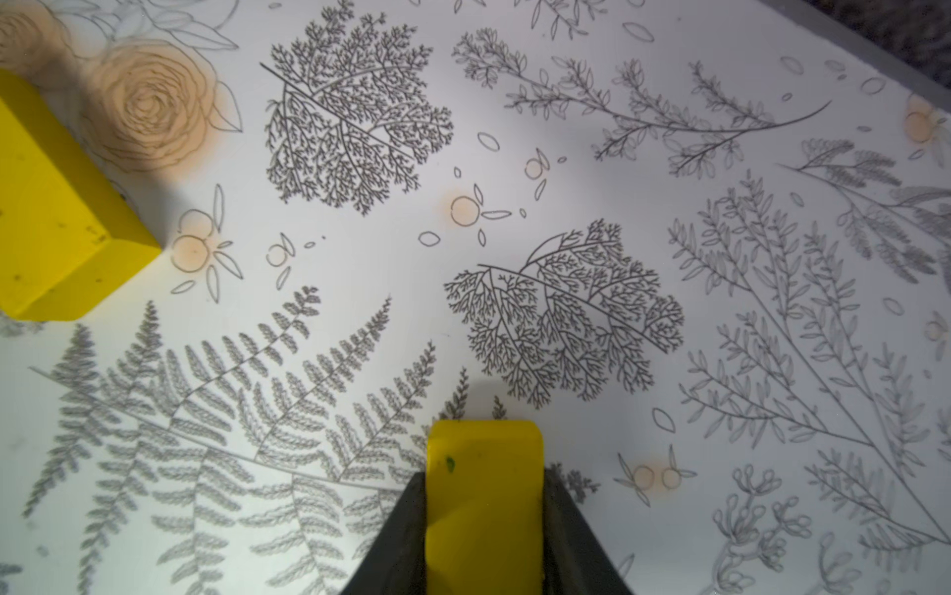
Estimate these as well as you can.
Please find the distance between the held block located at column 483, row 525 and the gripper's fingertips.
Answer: 17 millimetres
